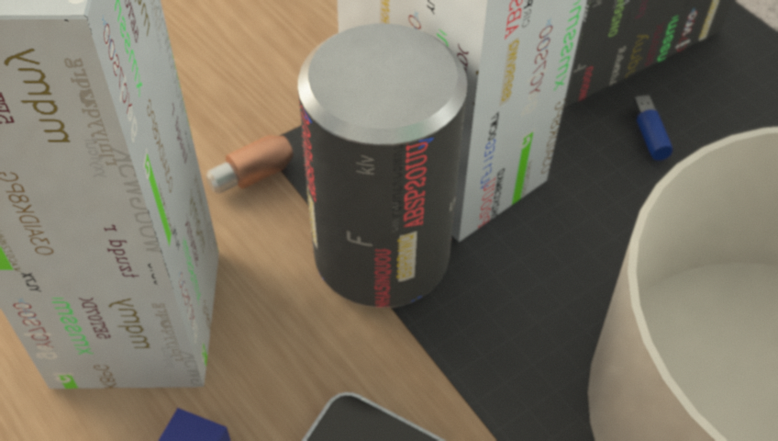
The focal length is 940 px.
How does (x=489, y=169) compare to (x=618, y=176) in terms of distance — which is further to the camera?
(x=618, y=176)

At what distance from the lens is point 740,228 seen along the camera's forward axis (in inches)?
17.01

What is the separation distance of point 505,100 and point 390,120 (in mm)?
75

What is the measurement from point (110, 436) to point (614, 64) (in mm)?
324

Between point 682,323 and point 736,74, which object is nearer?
point 682,323

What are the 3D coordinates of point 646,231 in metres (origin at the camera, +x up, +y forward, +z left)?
(-0.004, 0.377, -0.104)

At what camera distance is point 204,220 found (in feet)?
1.378

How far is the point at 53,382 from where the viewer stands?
41.0cm

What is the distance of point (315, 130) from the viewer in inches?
14.08

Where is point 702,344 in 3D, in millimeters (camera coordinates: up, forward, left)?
(-57, 426, -143)

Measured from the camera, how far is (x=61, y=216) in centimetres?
31.6

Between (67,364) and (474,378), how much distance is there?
0.579 ft

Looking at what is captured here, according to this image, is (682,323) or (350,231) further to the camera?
(682,323)

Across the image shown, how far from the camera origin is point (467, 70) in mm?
378

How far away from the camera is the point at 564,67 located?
1.379 feet

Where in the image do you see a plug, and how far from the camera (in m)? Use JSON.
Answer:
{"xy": [652, 129], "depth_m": 0.497}

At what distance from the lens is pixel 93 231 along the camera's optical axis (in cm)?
32.3
